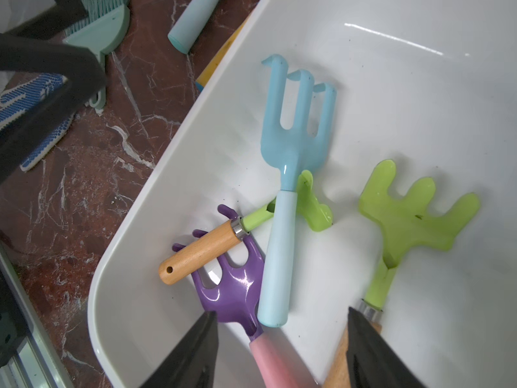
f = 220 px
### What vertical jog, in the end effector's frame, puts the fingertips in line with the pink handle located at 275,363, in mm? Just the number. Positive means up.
-98

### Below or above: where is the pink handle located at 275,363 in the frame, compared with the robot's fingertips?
below

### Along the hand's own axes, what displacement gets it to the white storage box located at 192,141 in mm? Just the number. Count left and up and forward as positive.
+71, +46, +110

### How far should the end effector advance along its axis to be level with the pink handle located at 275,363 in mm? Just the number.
36

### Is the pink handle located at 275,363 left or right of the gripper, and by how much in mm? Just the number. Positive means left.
+4

